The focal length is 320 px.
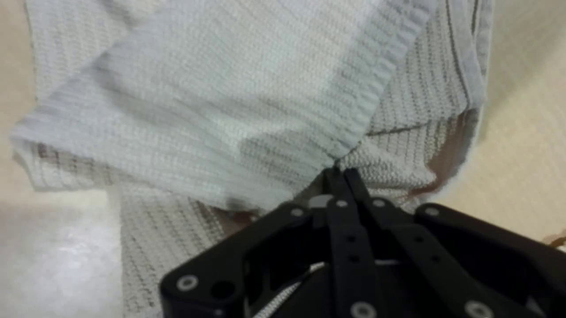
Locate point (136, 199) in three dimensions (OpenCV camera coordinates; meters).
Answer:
(-0.071, 0.019, 0.156)

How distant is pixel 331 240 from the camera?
0.318ft

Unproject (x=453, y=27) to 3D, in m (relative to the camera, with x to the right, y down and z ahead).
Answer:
(0.084, -0.066, 0.162)

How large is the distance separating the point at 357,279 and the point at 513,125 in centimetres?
18.0

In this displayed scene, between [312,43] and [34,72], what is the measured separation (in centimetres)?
12.5

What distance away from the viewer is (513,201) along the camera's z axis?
0.691ft

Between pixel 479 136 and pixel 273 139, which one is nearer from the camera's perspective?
pixel 273 139

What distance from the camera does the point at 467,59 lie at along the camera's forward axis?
0.164m

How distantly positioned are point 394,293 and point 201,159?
103mm

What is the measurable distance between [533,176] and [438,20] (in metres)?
0.126

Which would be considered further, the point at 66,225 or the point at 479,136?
the point at 479,136

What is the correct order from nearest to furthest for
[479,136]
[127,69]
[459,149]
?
[127,69] → [459,149] → [479,136]

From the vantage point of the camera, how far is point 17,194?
0.495 feet

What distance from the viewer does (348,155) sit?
0.547ft

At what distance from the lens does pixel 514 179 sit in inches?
8.18

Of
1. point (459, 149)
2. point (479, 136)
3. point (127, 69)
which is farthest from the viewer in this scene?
point (479, 136)

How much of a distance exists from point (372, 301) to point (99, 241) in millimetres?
144

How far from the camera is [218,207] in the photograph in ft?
0.524

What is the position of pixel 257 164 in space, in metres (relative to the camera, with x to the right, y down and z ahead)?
(-0.014, 0.002, 0.162)

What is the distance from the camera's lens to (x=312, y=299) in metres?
0.083

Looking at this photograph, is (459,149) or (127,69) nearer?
(127,69)

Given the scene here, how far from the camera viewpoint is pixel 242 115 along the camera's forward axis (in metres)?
0.156

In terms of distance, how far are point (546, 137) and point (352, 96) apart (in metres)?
0.142
